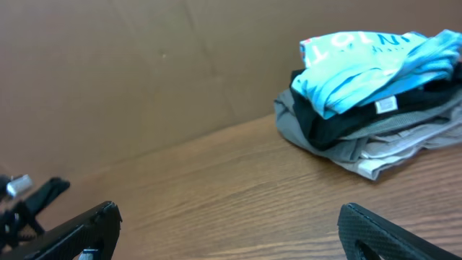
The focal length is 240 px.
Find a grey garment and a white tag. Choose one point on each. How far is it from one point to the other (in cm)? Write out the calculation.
Grey garment: pixel (345, 152), depth ~ 34.4 cm
White tag: pixel (387, 104), depth ~ 31.3 cm
Offset in the image plane ~ 7.9 cm
Depth offset = 34.4 - 31.3 = 3.1 cm
Total distance = sqrt(offset in the image plane**2 + depth offset**2) = sqrt(7.9**2 + 3.1**2) = 8.5 cm
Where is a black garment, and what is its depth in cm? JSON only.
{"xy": [323, 130], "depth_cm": 34.9}
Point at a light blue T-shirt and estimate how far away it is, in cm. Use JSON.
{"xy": [366, 66], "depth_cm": 33.9}
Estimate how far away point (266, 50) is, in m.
0.57
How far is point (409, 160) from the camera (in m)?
0.34
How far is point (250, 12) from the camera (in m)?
0.53
